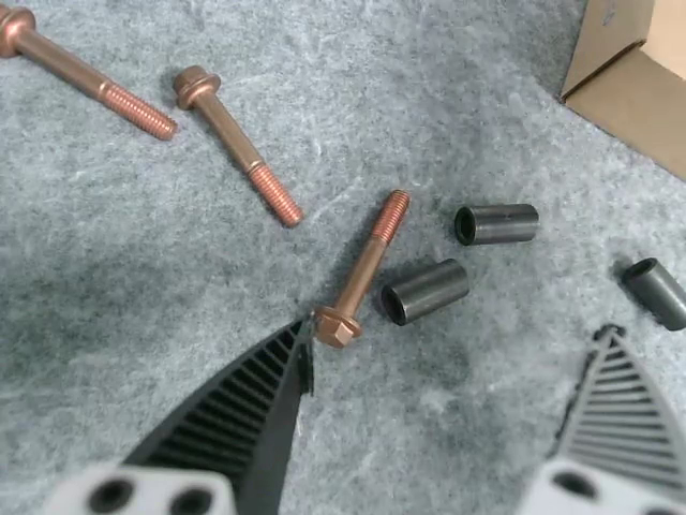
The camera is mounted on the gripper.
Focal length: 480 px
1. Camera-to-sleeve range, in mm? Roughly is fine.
196
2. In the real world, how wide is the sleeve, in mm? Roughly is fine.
17
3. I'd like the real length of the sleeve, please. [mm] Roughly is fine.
38
